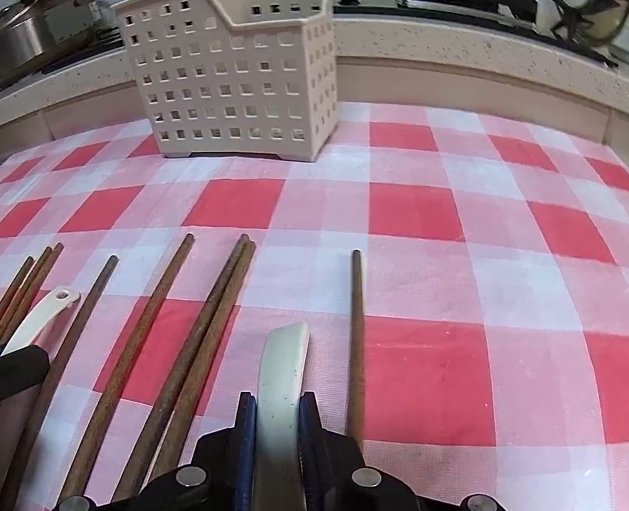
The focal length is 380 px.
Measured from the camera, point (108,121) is 0.413 metres away.
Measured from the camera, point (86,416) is 0.127 metres away.
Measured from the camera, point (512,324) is 0.156 metres away.
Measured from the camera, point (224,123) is 0.269 metres away.
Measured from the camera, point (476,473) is 0.107 metres away.
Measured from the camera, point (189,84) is 0.250 metres away.
